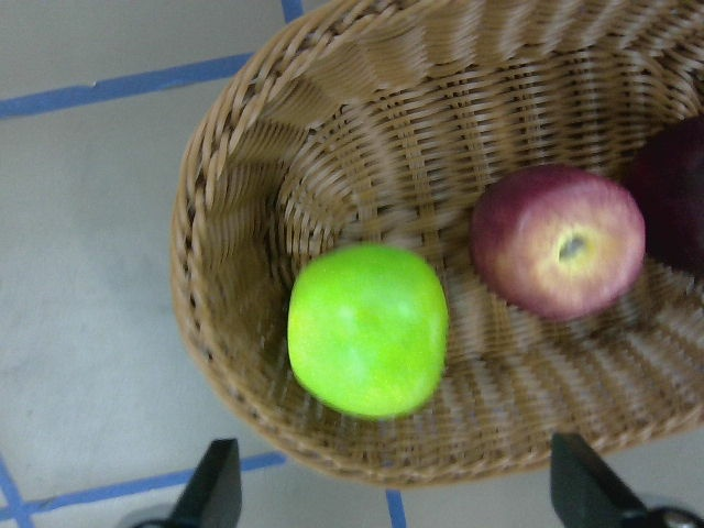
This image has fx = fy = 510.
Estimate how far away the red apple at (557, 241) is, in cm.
22.6
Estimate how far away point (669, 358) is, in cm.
29.8
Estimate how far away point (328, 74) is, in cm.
22.7
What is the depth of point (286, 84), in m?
0.208
